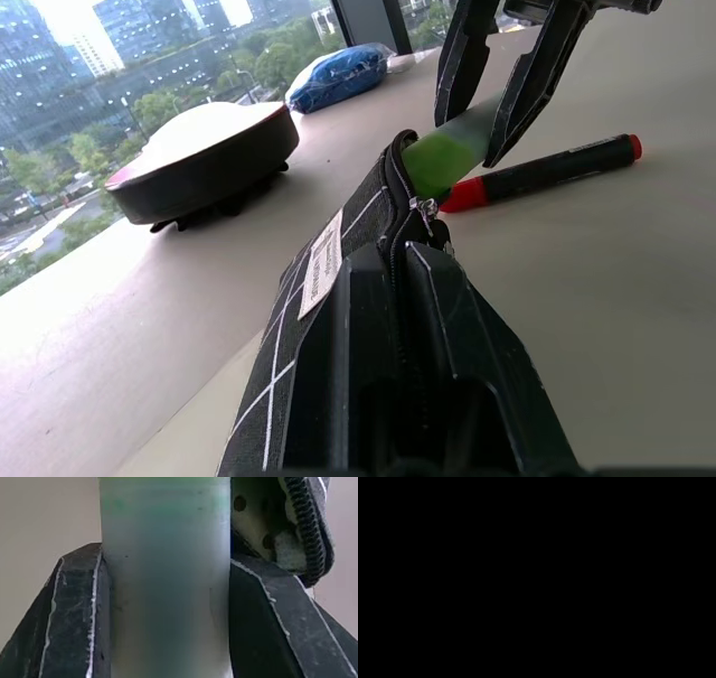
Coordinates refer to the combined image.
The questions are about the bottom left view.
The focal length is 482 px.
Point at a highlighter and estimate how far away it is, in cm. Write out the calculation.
Position in the image: (161, 522)
Endpoints: (103, 548), (230, 545)
Size in pixels = √((230 - 103)² + (548 - 545)²) = 127 px
Physical size ≈ 2.3 cm
Distance from the camera = focal length × physical size / size in pixels = 482 × 2.3 / 127 = 8.7 cm
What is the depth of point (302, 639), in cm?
6.4
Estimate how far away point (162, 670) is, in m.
0.087
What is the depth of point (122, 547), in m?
0.087
